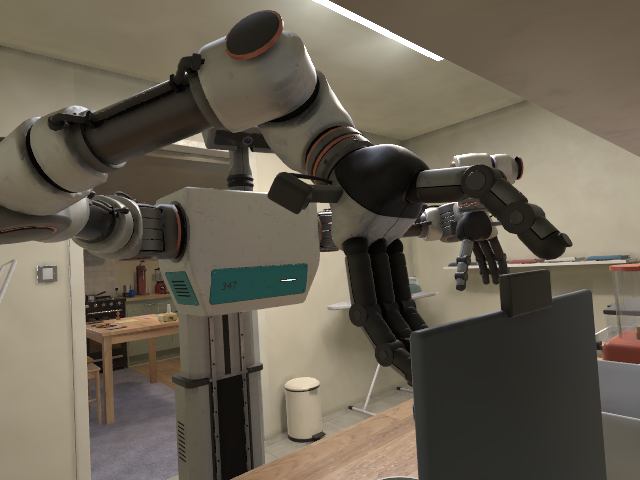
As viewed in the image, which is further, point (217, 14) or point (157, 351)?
point (157, 351)

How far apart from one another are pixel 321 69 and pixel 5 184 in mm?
2397

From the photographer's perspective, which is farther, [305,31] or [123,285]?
[123,285]

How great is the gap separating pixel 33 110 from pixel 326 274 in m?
2.19

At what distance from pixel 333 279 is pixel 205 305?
2.57 m

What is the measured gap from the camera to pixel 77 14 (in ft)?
6.08

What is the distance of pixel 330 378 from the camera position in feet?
10.79

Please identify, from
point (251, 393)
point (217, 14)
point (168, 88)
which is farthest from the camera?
point (217, 14)

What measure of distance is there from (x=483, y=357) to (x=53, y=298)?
241.9 centimetres

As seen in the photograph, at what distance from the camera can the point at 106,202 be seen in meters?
0.68

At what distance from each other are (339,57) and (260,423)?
2.05m

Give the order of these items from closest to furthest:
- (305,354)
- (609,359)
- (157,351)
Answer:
(609,359) < (305,354) < (157,351)

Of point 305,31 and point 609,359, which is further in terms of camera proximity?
point 305,31

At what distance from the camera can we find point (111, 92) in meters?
2.38

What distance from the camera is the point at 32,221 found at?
0.42 metres

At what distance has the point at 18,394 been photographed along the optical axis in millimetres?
1983

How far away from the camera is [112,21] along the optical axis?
1.92m

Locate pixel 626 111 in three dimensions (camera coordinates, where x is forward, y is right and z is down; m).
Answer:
(0.373, 0.279, -0.117)

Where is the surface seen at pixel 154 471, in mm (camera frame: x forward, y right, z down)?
(2507, -1014, 1419)

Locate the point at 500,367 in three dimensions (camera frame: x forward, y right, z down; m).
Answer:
(0.198, 0.087, 0.062)

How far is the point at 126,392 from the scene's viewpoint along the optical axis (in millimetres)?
4236

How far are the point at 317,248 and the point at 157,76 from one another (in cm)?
201.2

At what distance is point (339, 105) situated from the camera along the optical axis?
364 millimetres
